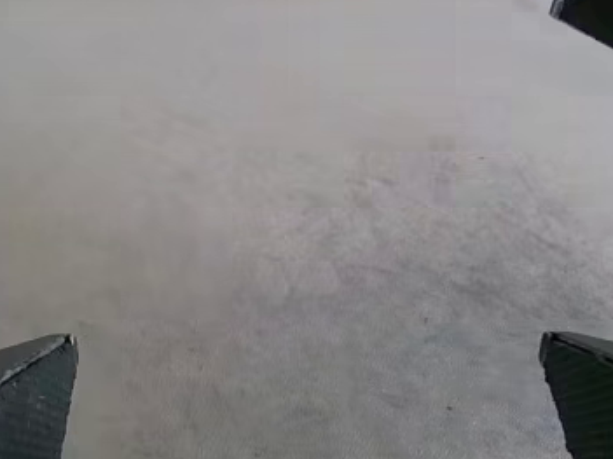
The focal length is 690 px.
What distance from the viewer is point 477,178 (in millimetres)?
306

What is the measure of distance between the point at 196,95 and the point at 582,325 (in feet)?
0.54

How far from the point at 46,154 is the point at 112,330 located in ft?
0.24

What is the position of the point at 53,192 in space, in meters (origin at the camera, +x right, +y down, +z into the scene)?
(-0.074, -0.011, 0.198)

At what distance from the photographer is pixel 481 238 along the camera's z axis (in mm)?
266

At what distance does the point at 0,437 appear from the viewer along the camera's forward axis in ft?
0.23

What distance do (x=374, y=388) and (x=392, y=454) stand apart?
2.1 centimetres

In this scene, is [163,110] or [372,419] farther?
[163,110]

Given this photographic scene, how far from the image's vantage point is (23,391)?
0.08m

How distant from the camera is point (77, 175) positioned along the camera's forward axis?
0.21 m

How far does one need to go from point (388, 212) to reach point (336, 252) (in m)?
0.04

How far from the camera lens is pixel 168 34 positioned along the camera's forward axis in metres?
0.31

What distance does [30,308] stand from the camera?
6.38 inches

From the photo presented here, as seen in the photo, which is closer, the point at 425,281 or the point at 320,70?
the point at 425,281

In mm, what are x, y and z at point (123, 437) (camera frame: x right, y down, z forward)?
(-39, 45, 142)

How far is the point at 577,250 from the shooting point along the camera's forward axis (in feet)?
0.94

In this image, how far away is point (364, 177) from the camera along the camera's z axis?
272 millimetres

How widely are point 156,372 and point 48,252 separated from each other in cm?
4.8

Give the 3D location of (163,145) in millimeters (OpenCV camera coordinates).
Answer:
(-49, -29, 236)

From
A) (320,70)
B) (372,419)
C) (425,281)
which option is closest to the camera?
(372,419)

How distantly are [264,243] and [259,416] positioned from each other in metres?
0.07

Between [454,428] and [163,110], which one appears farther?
[163,110]

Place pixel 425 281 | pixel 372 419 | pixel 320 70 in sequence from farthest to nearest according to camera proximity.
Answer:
pixel 320 70 > pixel 425 281 > pixel 372 419
